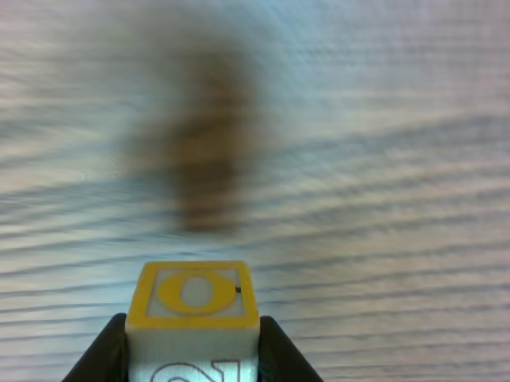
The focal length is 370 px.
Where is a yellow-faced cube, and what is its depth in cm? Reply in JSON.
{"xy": [191, 321], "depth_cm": 8.0}
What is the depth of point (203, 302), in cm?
8.6
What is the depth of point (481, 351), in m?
0.150
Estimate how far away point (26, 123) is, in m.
0.123
